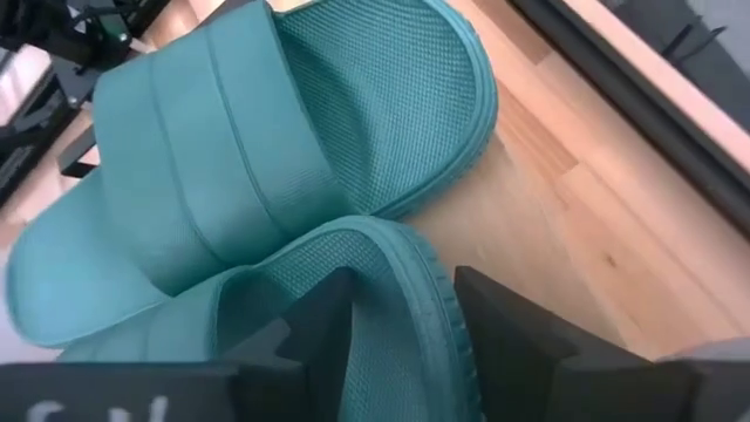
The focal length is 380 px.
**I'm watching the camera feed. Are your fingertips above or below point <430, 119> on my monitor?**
Below

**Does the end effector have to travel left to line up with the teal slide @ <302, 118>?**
Yes

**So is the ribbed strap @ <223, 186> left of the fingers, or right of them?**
Left

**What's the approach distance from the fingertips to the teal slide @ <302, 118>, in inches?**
Roughly 1.2 in

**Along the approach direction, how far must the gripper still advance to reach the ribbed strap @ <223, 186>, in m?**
Roughly 0.023 m

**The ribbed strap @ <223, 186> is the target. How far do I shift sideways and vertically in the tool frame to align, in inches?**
2.3 in to the left, then 0.8 in up

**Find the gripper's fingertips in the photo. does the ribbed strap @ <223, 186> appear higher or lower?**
Higher

